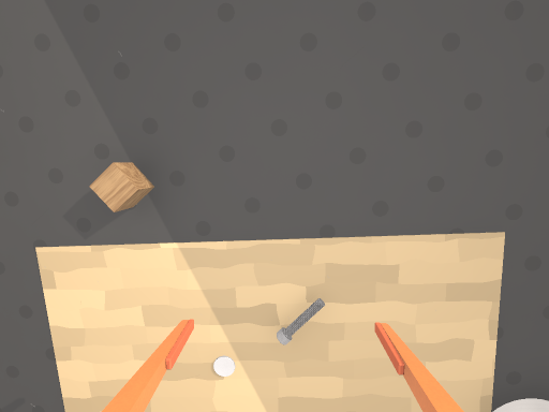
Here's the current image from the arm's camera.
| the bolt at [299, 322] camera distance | 23.4 cm |
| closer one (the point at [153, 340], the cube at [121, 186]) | The cube at [121, 186] |
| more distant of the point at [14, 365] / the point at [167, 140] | The point at [14, 365] |
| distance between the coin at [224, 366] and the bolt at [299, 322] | 8.4 cm |
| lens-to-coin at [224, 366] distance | 25.2 cm |
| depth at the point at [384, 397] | 25.1 cm |
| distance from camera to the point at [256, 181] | 22.8 cm |
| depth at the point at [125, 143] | 22.9 cm |
